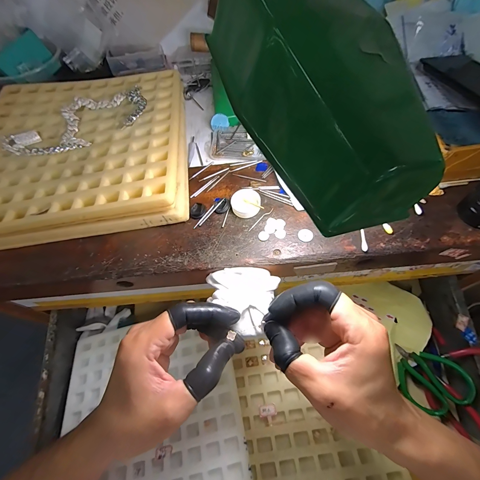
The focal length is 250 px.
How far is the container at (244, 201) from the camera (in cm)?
28.0
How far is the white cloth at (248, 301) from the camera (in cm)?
25.0
